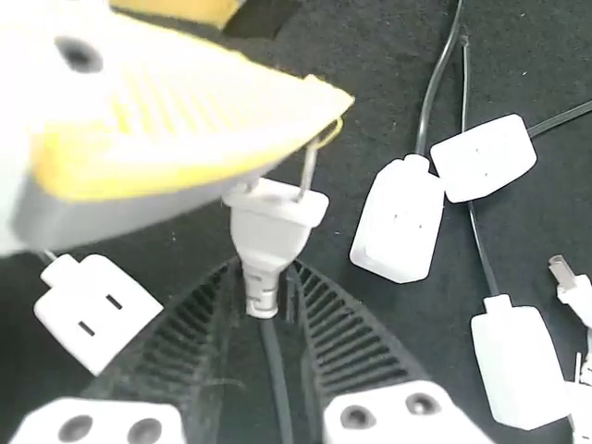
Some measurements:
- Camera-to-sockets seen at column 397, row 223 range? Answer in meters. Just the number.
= 0.17
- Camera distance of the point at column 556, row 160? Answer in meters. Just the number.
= 0.23
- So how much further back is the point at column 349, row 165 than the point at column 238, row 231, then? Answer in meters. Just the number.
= 0.07
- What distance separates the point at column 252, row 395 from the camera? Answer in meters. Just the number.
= 0.17
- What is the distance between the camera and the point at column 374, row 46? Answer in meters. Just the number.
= 0.21
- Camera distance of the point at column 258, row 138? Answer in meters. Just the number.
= 0.07
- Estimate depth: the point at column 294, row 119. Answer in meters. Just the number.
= 0.08
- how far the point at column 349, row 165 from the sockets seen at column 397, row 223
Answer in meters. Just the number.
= 0.04
